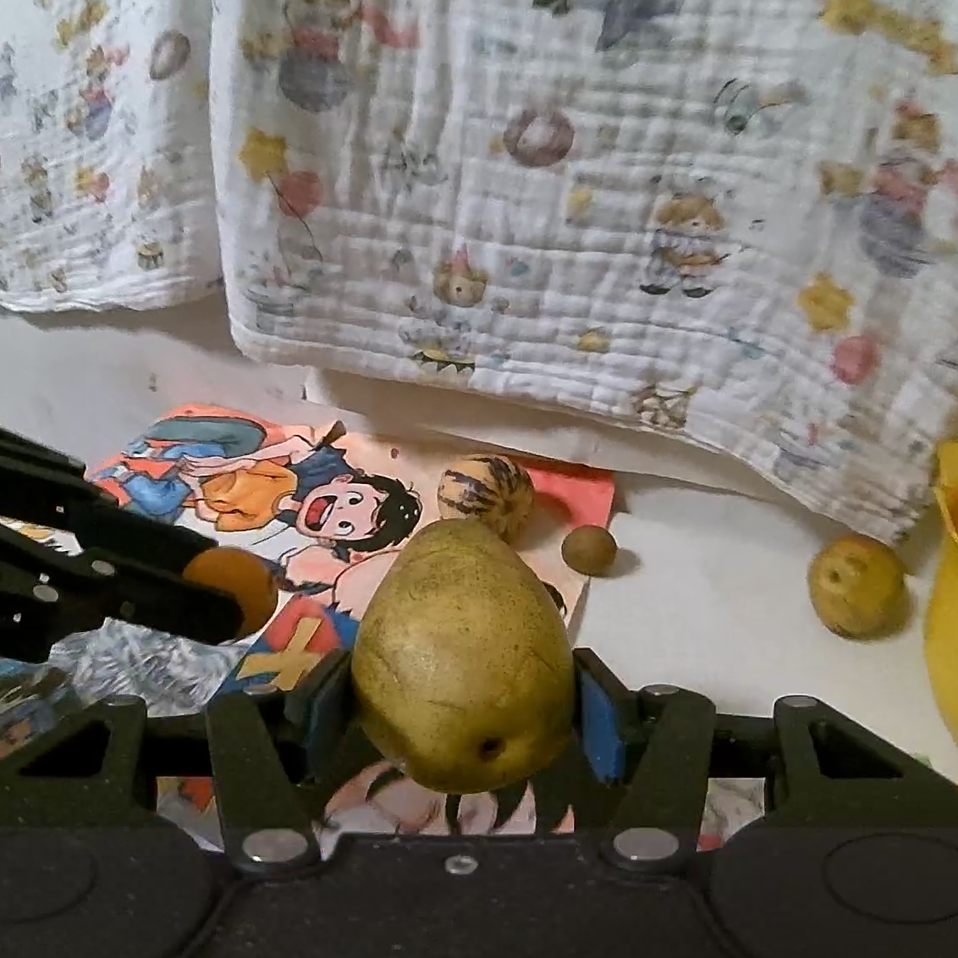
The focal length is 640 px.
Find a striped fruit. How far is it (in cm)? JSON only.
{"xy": [487, 497], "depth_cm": 33.7}
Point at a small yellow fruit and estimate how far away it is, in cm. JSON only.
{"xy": [857, 586], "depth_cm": 26.6}
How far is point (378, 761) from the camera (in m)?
0.242
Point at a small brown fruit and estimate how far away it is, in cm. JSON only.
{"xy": [588, 550], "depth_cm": 33.4}
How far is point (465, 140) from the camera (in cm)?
28.8
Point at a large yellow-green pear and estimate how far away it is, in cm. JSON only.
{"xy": [464, 656], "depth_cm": 11.7}
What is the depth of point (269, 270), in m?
0.319
